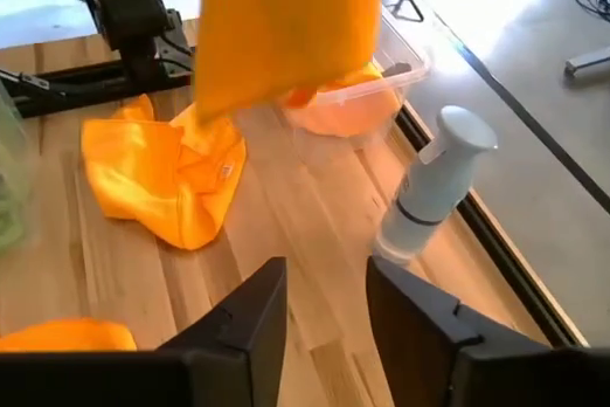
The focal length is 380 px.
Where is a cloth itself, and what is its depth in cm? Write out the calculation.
Pixel: (165, 166)
Edge pixels: (82, 139), (233, 193)
Apparent size = √((233 − 82)² + (193 − 139)²) = 160 px
Real size ≈ 23.3 cm
Distance = focal length × real size / apparent size = 380 × 23.3 / 160 = 55.3 cm
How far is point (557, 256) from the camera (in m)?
1.52
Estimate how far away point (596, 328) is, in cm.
136.9
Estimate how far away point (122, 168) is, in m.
0.52
